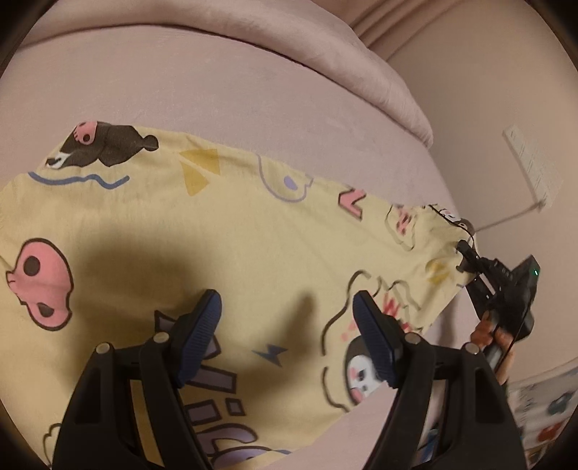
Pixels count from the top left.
In this image, which is closer: the spot at (471, 214) or the spot at (202, 314)?
The spot at (202, 314).
Who is nearer to the camera, the spot at (180, 359) or the spot at (471, 145)?
The spot at (180, 359).
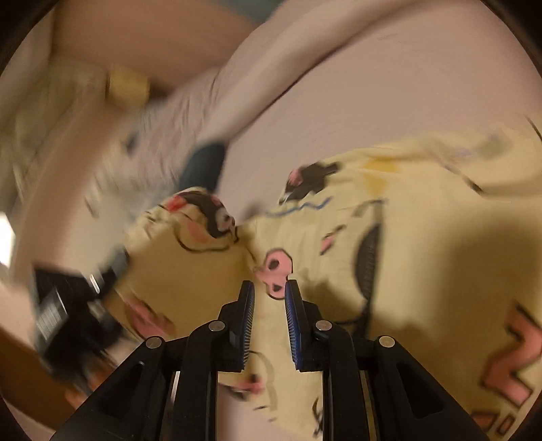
Who is nearer to the camera, the spot at (105, 185) or the spot at (383, 292)?
The spot at (383, 292).
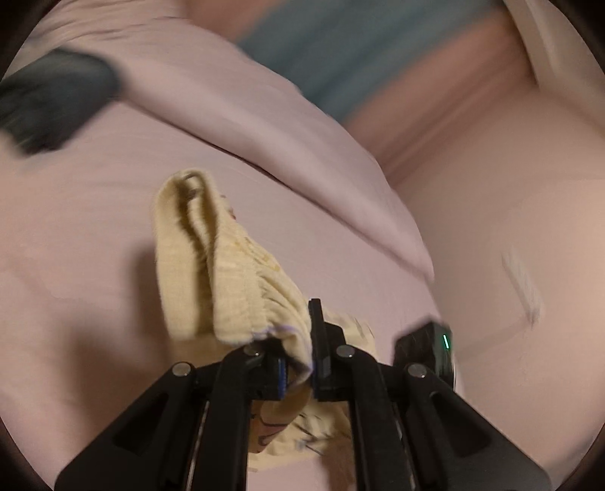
Who is nearer to the camera, the spot at (278, 54) or the spot at (399, 100)?
The spot at (278, 54).
